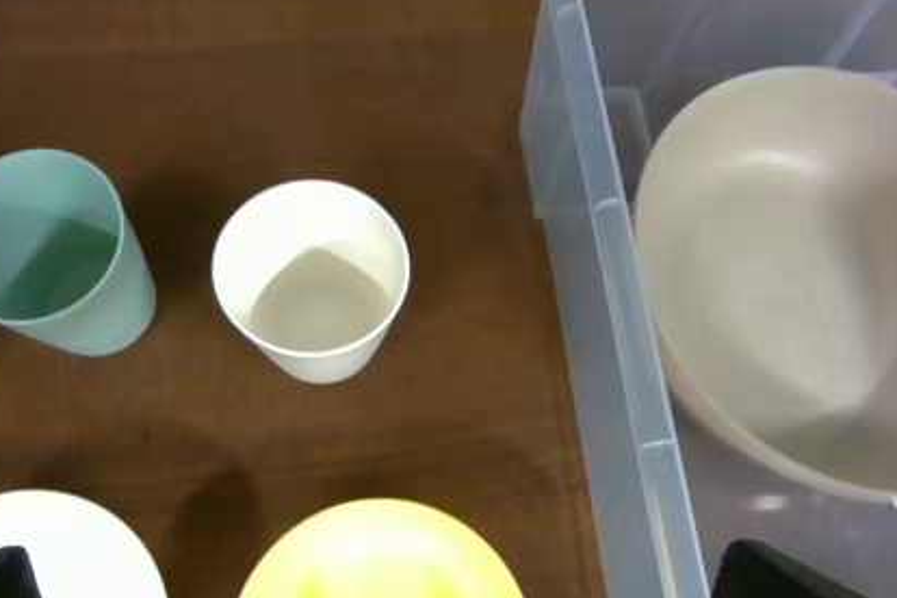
How far do I shift left or right to line up with the green cup?

16.8 cm left.

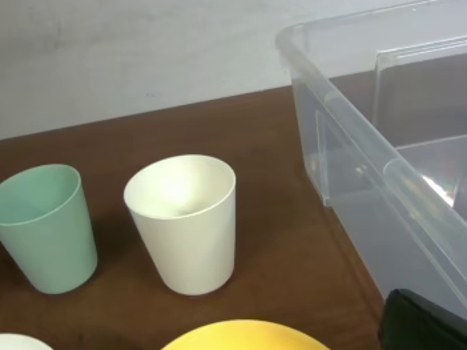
How far do I shift left or right to line up with the green cup?

12.2 cm left.

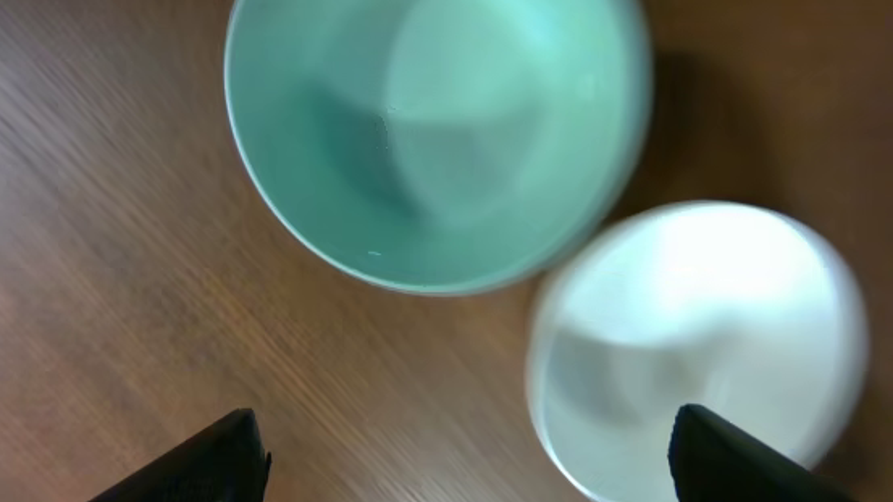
How far do I shift left or right to line up with the green cup?

1.3 cm left.

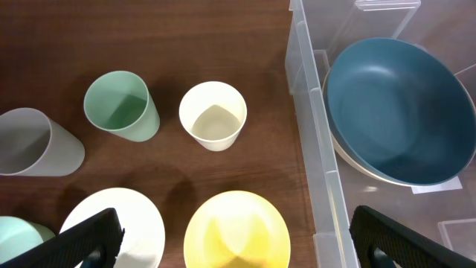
How far do I shift left or right to line up with the green cup at (120, 106)?

16.8 cm left.

